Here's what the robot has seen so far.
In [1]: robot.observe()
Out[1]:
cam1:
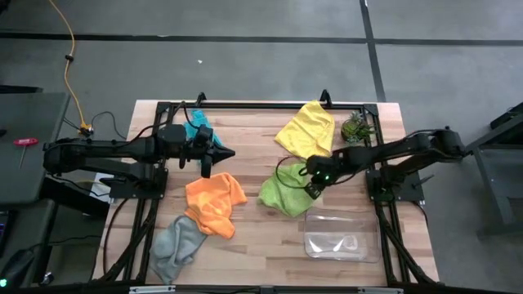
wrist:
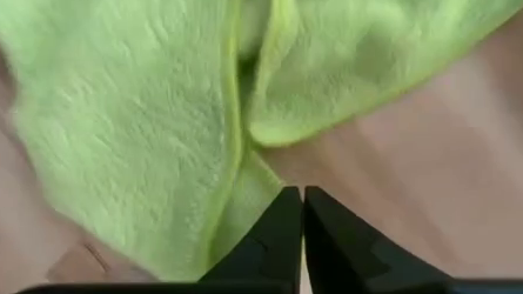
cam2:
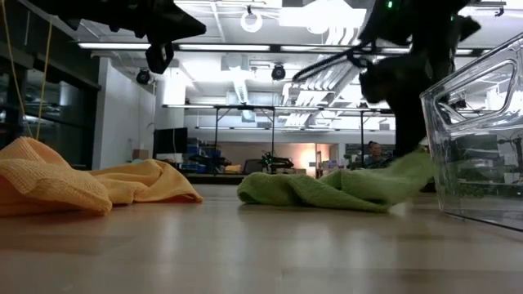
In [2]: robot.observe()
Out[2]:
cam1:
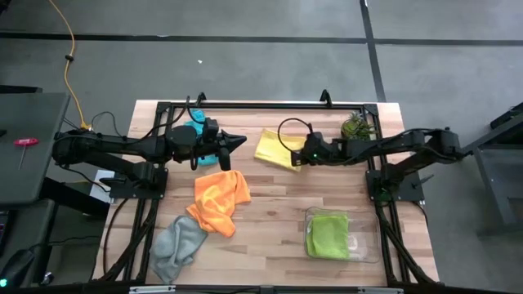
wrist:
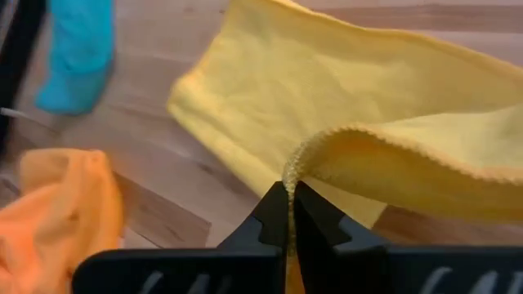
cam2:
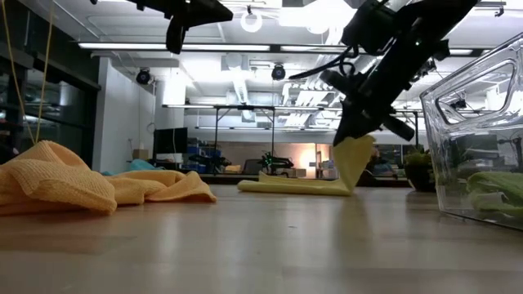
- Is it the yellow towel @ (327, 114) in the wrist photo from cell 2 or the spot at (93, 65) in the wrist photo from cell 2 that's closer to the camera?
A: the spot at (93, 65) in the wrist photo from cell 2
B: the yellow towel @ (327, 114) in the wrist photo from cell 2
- B
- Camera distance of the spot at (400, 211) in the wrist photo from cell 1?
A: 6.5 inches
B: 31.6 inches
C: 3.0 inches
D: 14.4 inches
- A
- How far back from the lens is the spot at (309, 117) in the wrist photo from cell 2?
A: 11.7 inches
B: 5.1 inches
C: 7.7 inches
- C
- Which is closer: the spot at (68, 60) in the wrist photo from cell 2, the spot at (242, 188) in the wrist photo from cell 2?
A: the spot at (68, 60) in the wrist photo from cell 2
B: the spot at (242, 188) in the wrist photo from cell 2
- B
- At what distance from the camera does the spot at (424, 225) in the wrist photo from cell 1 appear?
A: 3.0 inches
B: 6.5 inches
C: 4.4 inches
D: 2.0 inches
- B
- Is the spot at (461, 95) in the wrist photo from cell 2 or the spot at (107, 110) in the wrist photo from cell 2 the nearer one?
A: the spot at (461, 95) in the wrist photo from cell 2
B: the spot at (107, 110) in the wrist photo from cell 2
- A
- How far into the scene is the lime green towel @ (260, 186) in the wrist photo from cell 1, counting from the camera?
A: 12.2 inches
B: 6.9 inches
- B
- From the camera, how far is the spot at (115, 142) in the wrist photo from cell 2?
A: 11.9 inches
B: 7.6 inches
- A
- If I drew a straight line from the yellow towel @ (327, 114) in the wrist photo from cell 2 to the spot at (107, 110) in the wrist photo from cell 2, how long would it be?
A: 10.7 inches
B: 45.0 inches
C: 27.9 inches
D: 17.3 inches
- A
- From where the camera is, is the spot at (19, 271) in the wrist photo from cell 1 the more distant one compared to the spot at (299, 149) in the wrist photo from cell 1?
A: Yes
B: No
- A
